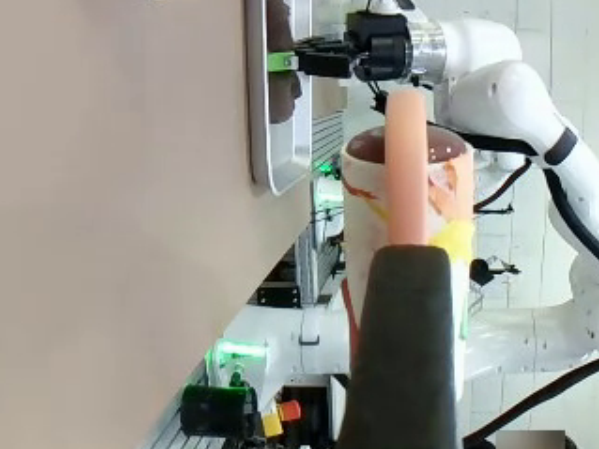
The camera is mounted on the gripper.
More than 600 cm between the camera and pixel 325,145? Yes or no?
no
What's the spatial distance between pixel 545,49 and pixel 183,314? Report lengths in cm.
353.8 cm
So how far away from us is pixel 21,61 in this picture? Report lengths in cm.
34.6 cm
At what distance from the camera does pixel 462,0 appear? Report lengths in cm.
367.1 cm
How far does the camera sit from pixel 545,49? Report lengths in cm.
362.3 cm
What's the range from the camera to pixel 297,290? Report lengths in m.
2.270 m
